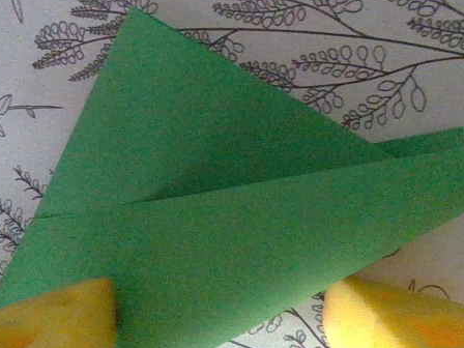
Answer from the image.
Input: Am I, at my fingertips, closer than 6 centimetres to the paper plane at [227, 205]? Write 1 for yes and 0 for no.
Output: 1
